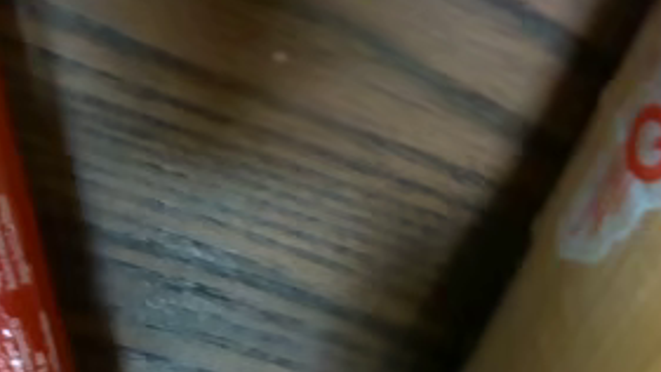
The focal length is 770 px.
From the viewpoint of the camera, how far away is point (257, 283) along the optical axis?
0.091 meters

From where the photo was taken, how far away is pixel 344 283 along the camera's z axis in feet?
0.302

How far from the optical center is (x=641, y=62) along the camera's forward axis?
0.242ft

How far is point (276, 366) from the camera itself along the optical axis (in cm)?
9.7

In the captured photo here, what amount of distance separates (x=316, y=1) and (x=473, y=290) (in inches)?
1.59

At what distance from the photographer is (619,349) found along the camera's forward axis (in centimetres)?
7.2

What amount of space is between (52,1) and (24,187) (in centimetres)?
2.0

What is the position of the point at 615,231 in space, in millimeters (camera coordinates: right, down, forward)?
(25, 4, 72)

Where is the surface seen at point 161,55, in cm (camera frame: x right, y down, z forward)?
(-1.7, -1.3, 7.6)

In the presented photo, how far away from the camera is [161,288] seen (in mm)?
89

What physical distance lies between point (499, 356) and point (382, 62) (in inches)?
1.32

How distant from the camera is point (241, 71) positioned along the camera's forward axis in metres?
0.078

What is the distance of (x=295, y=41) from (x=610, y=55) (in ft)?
0.105

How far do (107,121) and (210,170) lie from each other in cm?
1.2

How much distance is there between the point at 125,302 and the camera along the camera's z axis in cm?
8.9

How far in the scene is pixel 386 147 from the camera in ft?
0.278

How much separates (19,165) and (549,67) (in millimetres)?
55

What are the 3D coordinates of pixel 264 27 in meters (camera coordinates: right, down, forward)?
(-0.007, -0.015, 0.077)
